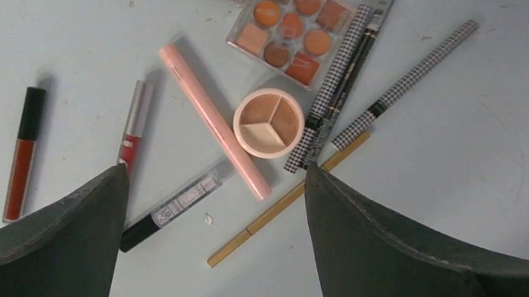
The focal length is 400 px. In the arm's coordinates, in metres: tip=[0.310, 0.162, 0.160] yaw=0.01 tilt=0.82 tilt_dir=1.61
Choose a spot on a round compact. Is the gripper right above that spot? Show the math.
Round compact: at (268, 123)
Going straight down, the gripper lands at: (222, 138)
Offset right in the image: about 0.033 m
Offset up in the image: about 0.012 m
Image right, in the arm's axes = (cos(yaw), sin(yaw)) = (cos(0.01), sin(0.01)) = (1.000, 0.010)
Image up, in the arm's axes = (-sin(yaw), cos(yaw)) = (-0.010, 1.000)
Move = offset right * image right + offset up * image up = 0.033 * (1.000, 0.010) + 0.012 * (-0.010, 1.000) = (0.033, 0.012) m
Target = tip + move = (0.310, 0.162) + (0.033, 0.012) = (0.343, 0.174) m
Distance to move = sqrt(0.033^2 + 0.012^2) = 0.035 m
Lined up (within 0.02 m)? 0.035 >= 0.02, so no
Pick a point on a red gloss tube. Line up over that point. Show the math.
Red gloss tube: at (142, 91)
Going straight down, the gripper lands at: (222, 138)
Offset right in the image: about -0.056 m
Offset up in the image: about 0.035 m
Image right, in the arm's axes = (cos(yaw), sin(yaw)) = (cos(0.01), sin(0.01)) = (1.000, 0.010)
Image up, in the arm's axes = (-sin(yaw), cos(yaw)) = (-0.010, 1.000)
Move = offset right * image right + offset up * image up = -0.056 * (1.000, 0.010) + 0.035 * (-0.010, 1.000) = (-0.056, 0.034) m
Target = tip + move = (0.310, 0.162) + (-0.056, 0.034) = (0.254, 0.196) m
Distance to move = sqrt((-0.056)^2 + 0.034^2) = 0.066 m
Lined up before the move (within 0.02 m)? 0.066 >= 0.02, so no
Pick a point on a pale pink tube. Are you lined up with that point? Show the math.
Pale pink tube: at (214, 119)
Going straight down, the gripper lands at: (222, 138)
Offset right in the image: about -0.006 m
Offset up in the image: about 0.014 m
Image right, in the arm's axes = (cos(yaw), sin(yaw)) = (cos(0.01), sin(0.01)) = (1.000, 0.010)
Image up, in the arm's axes = (-sin(yaw), cos(yaw)) = (-0.010, 1.000)
Move = offset right * image right + offset up * image up = -0.006 * (1.000, 0.010) + 0.014 * (-0.010, 1.000) = (-0.006, 0.014) m
Target = tip + move = (0.310, 0.162) + (-0.006, 0.014) = (0.304, 0.176) m
Distance to move = sqrt((-0.006)^2 + 0.014^2) = 0.015 m
Lined up (within 0.02 m)? 0.015 < 0.02, so yes
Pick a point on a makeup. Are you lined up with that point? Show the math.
Makeup: at (37, 93)
Going straight down, the gripper lands at: (222, 138)
Offset right in the image: about -0.133 m
Offset up in the image: about 0.033 m
Image right, in the arm's axes = (cos(yaw), sin(yaw)) = (cos(0.01), sin(0.01)) = (1.000, 0.010)
Image up, in the arm's axes = (-sin(yaw), cos(yaw)) = (-0.010, 1.000)
Move = offset right * image right + offset up * image up = -0.133 * (1.000, 0.010) + 0.033 * (-0.010, 1.000) = (-0.133, 0.032) m
Target = tip + move = (0.310, 0.162) + (-0.133, 0.032) = (0.177, 0.194) m
Distance to move = sqrt((-0.133)^2 + 0.032^2) = 0.137 m
Lined up (within 0.02 m)? 0.137 >= 0.02, so no
